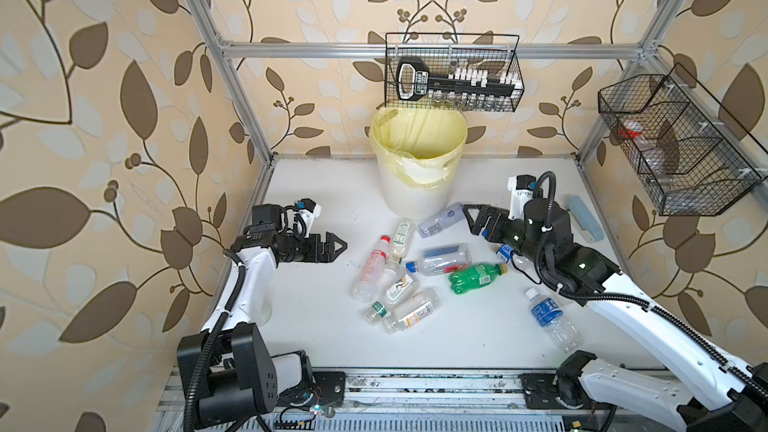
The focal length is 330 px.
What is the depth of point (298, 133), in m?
1.191
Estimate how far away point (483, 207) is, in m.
0.644
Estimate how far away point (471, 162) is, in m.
1.213
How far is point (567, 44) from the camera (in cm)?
92.4
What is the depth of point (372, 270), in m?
0.900
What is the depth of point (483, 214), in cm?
64.4
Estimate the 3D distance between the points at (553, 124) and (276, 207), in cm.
93.4
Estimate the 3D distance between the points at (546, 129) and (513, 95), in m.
0.374
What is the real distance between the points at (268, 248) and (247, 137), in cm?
69.9
